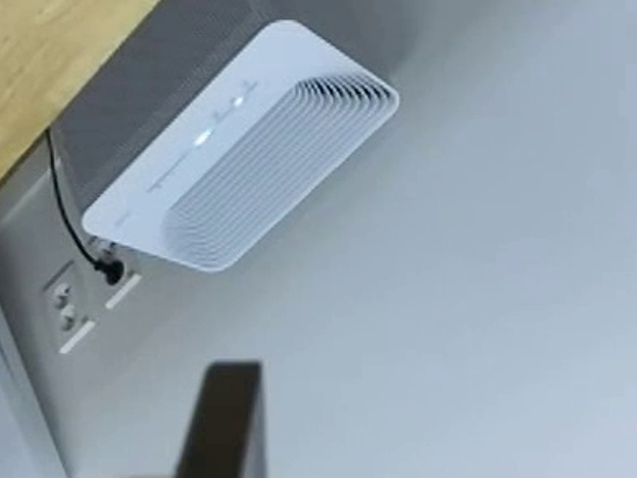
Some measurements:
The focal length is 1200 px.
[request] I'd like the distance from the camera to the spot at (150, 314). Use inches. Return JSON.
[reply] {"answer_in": 67}
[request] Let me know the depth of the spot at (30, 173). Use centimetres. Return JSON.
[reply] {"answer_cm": 200}
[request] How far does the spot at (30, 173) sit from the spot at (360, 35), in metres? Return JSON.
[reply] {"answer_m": 0.75}
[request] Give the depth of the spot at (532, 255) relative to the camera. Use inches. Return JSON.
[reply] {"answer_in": 52}
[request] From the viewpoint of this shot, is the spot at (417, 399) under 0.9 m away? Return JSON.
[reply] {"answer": false}
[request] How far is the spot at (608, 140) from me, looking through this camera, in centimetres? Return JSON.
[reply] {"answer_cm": 129}
